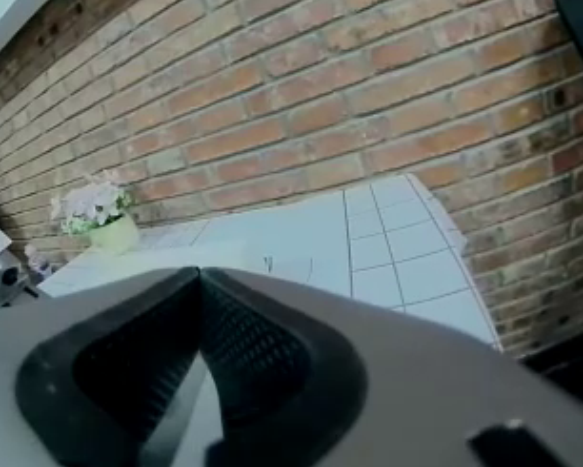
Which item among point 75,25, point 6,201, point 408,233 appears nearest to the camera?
point 408,233

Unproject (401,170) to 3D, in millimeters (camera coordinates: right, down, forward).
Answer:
(212, -109, 563)

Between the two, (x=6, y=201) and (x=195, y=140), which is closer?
(x=195, y=140)

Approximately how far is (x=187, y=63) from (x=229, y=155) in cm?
21.8

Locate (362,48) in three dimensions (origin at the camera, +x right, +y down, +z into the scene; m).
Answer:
(0.146, -0.309, 0.454)

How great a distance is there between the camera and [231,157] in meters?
0.59

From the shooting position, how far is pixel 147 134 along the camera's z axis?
59.1 cm

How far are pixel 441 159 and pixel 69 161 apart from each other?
37.53 inches

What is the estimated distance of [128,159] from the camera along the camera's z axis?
0.64 m

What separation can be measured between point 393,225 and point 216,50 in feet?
1.46

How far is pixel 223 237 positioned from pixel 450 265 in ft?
1.29

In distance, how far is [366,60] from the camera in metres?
0.46

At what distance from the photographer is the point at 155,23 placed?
0.45 m

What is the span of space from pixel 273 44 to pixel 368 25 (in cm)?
17.7

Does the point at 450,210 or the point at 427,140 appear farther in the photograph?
the point at 450,210

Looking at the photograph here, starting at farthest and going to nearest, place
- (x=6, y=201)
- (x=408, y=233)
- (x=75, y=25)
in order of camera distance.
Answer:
(x=6, y=201) → (x=75, y=25) → (x=408, y=233)

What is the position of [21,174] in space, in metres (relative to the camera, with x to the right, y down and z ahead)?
(-0.981, -0.147, 0.758)

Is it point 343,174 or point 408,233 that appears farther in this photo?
point 343,174

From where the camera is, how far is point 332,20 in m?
0.43

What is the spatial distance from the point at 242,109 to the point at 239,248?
0.32m

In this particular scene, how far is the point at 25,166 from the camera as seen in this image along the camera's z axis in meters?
0.73

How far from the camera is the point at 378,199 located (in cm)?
51.5

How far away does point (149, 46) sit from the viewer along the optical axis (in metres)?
0.48
